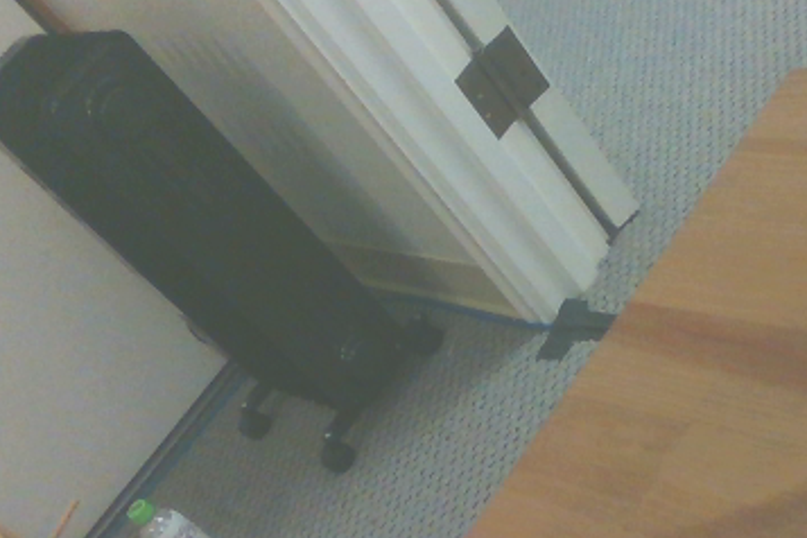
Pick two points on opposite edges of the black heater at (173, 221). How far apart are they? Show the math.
True size ≈ 66.4 cm
Edge pixels: (2, 59), (365, 403)
Size in pixels = sqrt((365 - 2)^2 + (403 - 59)^2) = 500 px
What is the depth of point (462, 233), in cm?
182.9
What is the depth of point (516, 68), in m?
1.809
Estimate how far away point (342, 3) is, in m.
1.608
